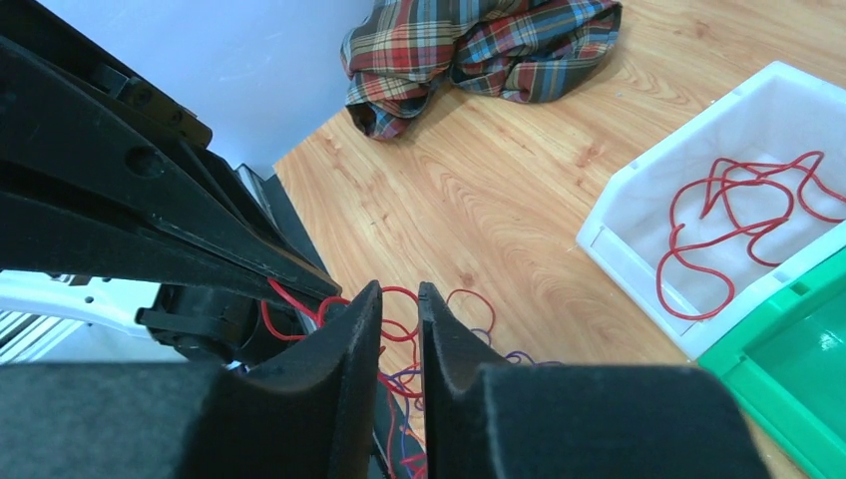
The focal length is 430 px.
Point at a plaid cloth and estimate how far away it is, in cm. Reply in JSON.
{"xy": [515, 49], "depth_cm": 45.7}
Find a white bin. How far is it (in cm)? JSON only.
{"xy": [776, 120], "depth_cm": 31.7}
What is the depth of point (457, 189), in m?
0.46
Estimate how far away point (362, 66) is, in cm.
47.6
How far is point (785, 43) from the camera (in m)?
0.39
